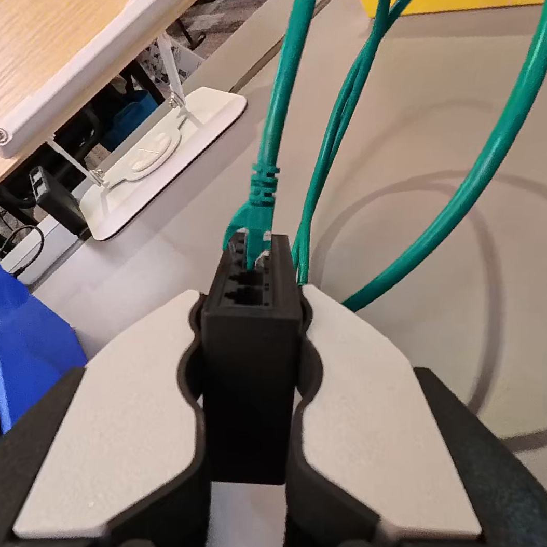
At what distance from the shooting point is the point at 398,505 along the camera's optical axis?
6.2cm

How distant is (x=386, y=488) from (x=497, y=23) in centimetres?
36.6

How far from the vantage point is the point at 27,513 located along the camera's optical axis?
0.06 meters

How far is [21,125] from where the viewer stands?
34.6 centimetres

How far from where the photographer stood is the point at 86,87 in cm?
37.1

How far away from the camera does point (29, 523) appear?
5.6 cm

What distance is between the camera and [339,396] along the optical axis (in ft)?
0.28

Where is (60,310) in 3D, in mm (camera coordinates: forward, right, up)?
(408, -216, -40)

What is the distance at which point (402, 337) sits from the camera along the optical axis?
0.675 ft

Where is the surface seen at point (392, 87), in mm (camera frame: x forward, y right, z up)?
(353, 90, 140)

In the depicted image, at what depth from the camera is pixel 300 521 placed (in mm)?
70

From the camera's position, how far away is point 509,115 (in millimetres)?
118

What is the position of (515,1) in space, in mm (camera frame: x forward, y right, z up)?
(331, 168, 186)
